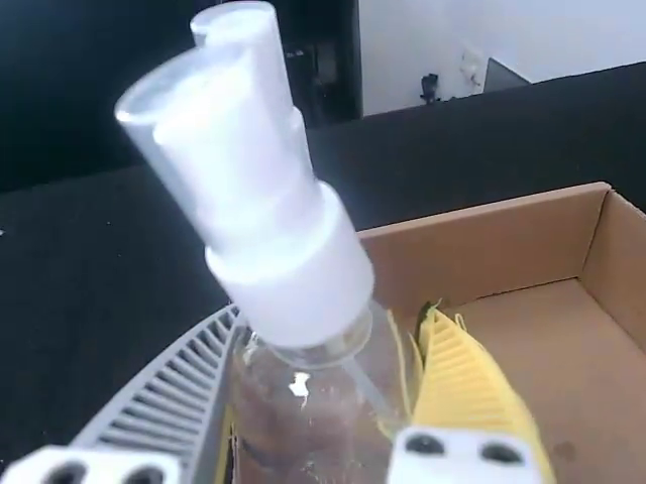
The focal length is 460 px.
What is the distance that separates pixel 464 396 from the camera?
0.091m

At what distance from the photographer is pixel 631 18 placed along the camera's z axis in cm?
80.9

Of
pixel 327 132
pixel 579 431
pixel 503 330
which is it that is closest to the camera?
pixel 579 431

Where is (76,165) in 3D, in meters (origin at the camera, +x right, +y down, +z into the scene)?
(-0.295, -0.089, 0.582)

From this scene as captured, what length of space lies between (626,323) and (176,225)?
0.261m

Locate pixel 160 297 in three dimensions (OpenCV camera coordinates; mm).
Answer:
(-84, 35, 259)

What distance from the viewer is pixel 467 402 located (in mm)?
89

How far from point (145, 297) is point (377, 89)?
170.5 centimetres

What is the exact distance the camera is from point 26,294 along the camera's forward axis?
0.892 ft

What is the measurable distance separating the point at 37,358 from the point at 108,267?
6.8cm

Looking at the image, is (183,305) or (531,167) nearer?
(183,305)

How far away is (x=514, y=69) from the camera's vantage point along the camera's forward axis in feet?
3.958

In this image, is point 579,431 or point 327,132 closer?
point 579,431

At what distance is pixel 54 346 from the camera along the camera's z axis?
23.9 centimetres

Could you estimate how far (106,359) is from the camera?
228mm

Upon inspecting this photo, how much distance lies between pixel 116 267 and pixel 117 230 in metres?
0.042

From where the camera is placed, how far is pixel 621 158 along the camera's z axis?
0.319 m
